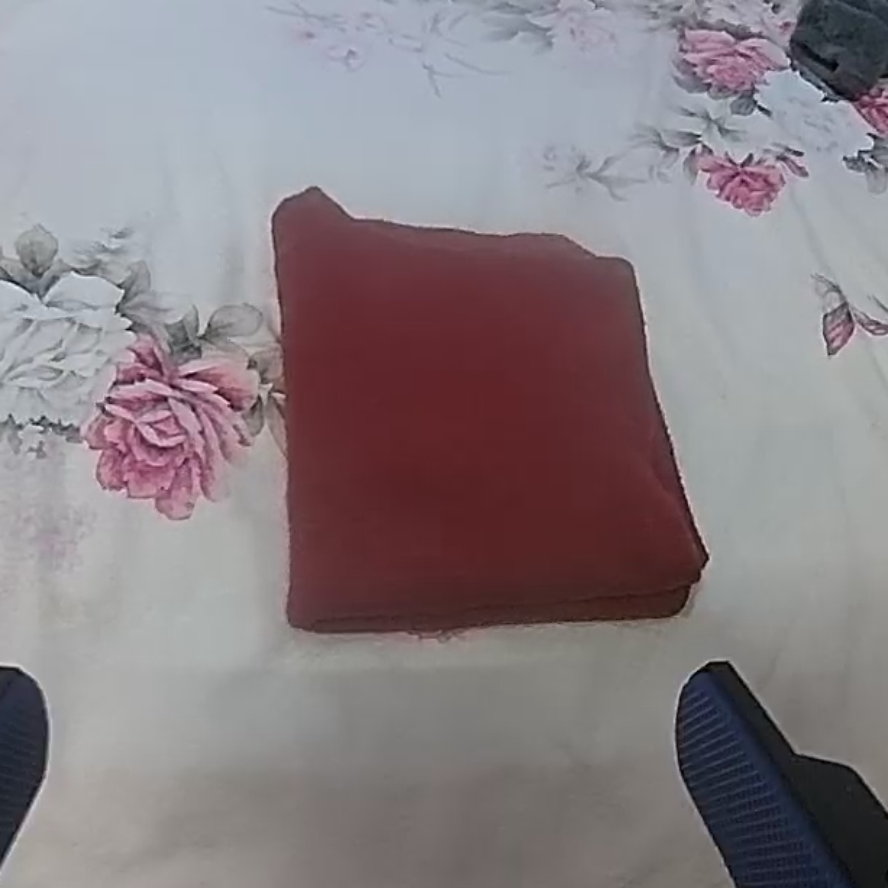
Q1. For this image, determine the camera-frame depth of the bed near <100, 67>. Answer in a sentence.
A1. I'd estimate 818 millimetres.

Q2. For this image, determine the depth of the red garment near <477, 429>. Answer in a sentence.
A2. I'd estimate 513 millimetres.

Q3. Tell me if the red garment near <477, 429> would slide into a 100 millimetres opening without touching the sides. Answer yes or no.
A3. no

